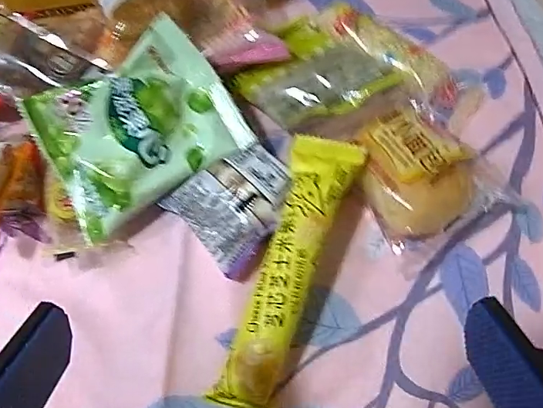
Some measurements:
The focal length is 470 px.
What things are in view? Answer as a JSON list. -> ["long yellow snack packet", "green snack bag", "silver and purple packet", "wrapped round bun", "yellow-green packet with clear window", "other wrapped snacks", "pink cloth with leaf pattern", "gripper fingers"]
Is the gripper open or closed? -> open
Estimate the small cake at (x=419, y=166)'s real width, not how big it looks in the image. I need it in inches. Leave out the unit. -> 2.2
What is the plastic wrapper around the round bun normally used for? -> keeping food fresh
